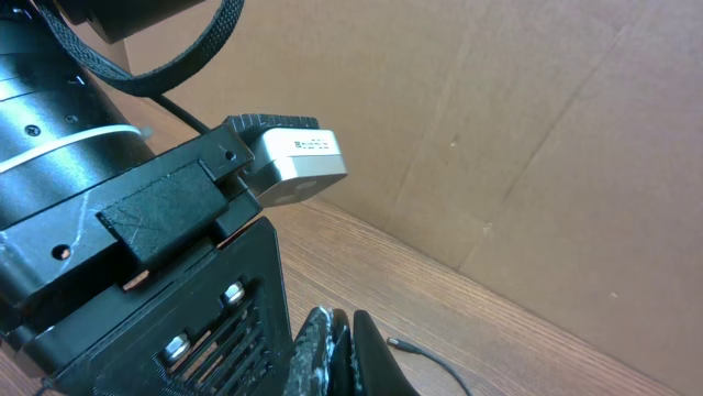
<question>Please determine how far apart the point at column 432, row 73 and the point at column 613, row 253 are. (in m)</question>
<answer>roughly 0.34 meters</answer>
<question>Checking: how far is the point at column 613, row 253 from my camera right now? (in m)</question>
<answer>I'd say 0.47 meters.</answer>
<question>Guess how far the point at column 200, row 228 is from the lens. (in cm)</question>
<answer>9 centimeters from the camera.</answer>
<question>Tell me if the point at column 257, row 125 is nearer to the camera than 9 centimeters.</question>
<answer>no</answer>
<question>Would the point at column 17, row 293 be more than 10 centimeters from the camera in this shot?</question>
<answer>no</answer>
